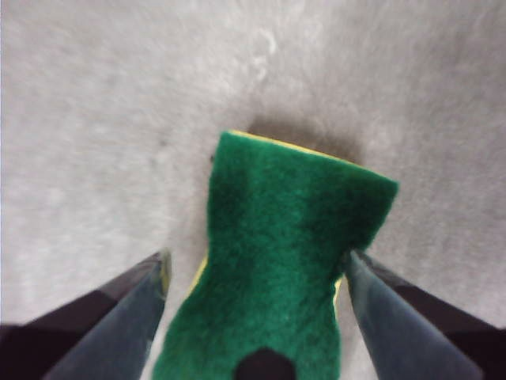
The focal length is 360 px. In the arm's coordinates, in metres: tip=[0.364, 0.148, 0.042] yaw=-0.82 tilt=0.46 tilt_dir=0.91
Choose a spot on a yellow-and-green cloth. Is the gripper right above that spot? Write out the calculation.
Yellow-and-green cloth: at (285, 253)
Going straight down, the gripper lands at: (258, 257)
Error right in the image ≈ 0.009 m
Error up in the image ≈ 0.002 m
Image right, in the arm's axes = (cos(yaw), sin(yaw)) = (cos(-0.82), sin(-0.82)) = (0.682, -0.731)
Image up, in the arm's axes = (-sin(yaw), cos(yaw)) = (0.731, 0.682)
Move = error right × image right + error up × image up = 0.009 × (0.682, -0.731) + 0.002 × (0.731, 0.682) = (0.008, -0.005) m
Goal = tip + move = (0.364, 0.148) + (0.008, -0.005) = (0.372, 0.143) m
Length of the move = √(0.008² + (-0.005)²) = 0.009 m
Lined up (within 0.02 m)? 0.009 < 0.02, so yes
